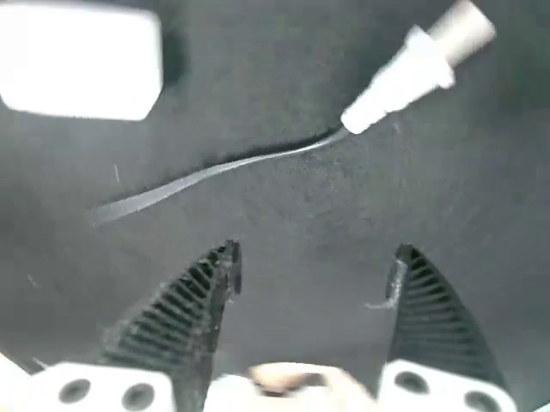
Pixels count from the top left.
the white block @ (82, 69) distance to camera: 126 mm
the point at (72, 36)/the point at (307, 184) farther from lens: the point at (307, 184)
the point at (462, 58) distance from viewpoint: 138 mm
